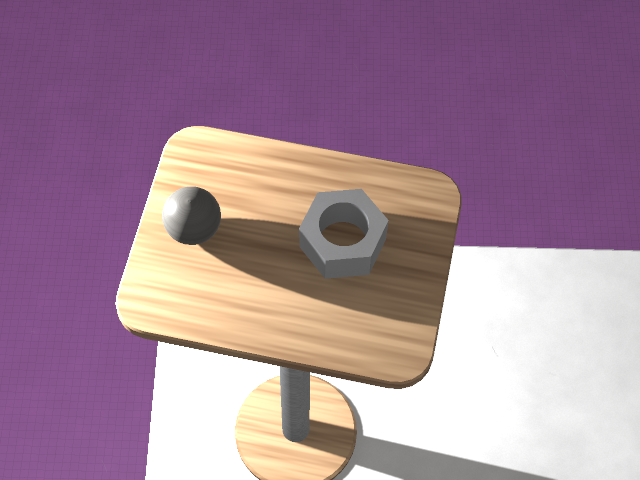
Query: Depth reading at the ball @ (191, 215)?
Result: ~59.9 cm.
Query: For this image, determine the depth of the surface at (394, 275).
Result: ~61.6 cm.
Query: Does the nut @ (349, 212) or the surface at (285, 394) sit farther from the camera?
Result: The surface at (285, 394).
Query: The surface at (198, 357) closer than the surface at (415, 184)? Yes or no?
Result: No.
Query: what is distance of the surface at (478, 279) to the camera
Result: ~93.4 cm.
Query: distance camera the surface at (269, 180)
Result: ~64.1 cm.
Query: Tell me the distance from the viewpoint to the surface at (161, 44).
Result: ~198.6 cm.
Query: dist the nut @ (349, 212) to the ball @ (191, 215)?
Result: ~8.0 cm.
